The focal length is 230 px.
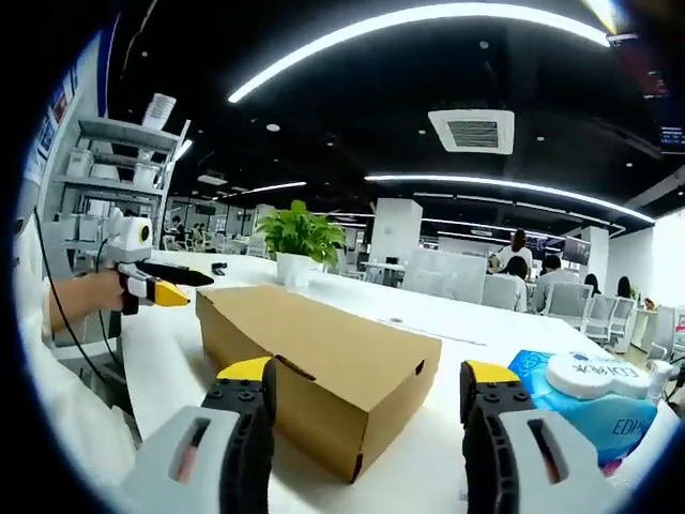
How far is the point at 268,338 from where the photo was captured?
173 millimetres

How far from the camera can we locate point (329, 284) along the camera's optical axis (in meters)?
1.056

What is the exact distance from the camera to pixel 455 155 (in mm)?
3024

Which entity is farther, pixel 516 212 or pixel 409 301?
pixel 516 212

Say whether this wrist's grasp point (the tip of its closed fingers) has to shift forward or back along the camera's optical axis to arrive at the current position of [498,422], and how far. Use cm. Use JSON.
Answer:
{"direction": "back", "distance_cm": 8.2}

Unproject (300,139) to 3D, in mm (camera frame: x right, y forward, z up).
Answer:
(-1010, 3253, 2011)

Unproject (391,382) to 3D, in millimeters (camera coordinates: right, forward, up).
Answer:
(20, 135, -82)

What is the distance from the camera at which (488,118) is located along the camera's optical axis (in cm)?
171.9

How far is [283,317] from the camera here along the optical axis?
23.6 centimetres

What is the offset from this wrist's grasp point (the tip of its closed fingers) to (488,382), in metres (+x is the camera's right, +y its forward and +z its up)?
(0.041, -0.057, 0.006)

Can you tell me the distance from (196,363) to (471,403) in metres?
0.312

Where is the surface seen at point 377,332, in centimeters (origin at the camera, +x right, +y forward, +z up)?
(1.7, 23.2, -7.6)

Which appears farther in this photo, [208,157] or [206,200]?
[206,200]

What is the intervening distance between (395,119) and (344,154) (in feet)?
4.643

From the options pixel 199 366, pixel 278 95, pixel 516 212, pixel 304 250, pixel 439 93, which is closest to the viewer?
pixel 199 366

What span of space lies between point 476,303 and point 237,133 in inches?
161.05

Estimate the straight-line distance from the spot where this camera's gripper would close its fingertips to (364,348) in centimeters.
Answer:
6.4

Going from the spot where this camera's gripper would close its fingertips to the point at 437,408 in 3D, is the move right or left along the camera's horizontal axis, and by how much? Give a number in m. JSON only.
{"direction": "right", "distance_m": 0.083}

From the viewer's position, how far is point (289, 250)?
0.823m

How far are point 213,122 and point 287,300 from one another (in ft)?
12.816

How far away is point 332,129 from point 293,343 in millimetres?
3417

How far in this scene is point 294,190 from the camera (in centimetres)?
538.4

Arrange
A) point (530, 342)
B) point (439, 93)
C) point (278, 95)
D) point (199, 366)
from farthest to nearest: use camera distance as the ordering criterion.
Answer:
point (278, 95), point (439, 93), point (530, 342), point (199, 366)

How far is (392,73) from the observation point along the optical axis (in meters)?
1.661

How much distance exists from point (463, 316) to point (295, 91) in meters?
2.850

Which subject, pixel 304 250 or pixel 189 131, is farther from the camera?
pixel 189 131

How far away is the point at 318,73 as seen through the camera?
5.757ft
